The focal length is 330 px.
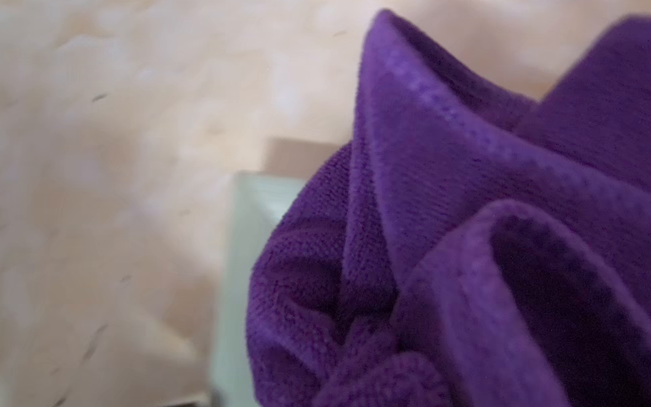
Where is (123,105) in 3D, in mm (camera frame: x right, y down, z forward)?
(-83, -38, 149)

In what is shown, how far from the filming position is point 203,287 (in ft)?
0.44

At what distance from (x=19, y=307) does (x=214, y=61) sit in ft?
0.42

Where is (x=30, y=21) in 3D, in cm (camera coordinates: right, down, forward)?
(-13.0, -7.5, 16.3)

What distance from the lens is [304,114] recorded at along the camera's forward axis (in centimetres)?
13.2

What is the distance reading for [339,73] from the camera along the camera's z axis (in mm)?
130

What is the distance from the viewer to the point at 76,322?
0.14 metres

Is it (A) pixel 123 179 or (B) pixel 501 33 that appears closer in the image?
(B) pixel 501 33

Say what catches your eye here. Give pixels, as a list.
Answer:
- cloth (546,258)

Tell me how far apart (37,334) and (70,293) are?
0.02 metres

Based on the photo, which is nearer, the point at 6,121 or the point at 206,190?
the point at 206,190

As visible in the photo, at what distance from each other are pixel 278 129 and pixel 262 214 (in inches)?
1.23

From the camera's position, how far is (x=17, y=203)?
0.16 m

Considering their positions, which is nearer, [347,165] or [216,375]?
[347,165]

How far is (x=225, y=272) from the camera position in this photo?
0.431ft

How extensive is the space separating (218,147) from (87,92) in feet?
0.21

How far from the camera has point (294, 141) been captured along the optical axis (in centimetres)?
13.1

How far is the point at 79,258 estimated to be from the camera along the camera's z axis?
5.78 inches
